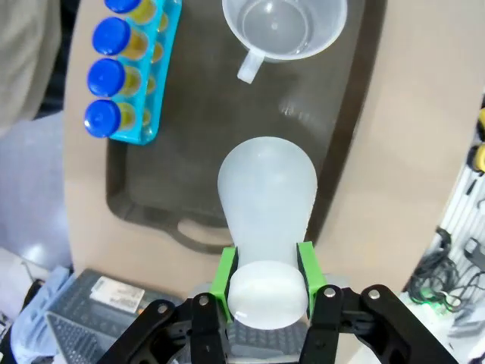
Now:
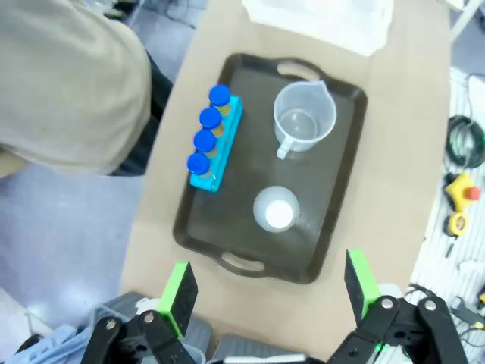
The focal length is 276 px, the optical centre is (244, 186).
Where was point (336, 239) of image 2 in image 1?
[340, 191]
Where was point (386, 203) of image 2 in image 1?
[413, 140]
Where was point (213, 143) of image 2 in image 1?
[120, 78]
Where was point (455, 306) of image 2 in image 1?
[470, 250]
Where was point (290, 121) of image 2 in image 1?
[262, 15]
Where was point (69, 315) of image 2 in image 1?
[60, 252]
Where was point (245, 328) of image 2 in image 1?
hidden
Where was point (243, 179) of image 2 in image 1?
[194, 113]
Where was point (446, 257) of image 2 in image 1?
[467, 194]
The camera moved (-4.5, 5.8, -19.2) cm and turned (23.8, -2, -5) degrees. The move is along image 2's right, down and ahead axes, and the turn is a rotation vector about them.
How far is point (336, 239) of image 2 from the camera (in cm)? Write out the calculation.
Match in image 1: (340, 191)
Lens distortion: too large to triangulate
Depth ≈ 50.8 cm
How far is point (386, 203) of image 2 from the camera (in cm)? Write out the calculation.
Match in image 1: (413, 140)
Lens distortion: too large to triangulate
Depth ≈ 50.0 cm
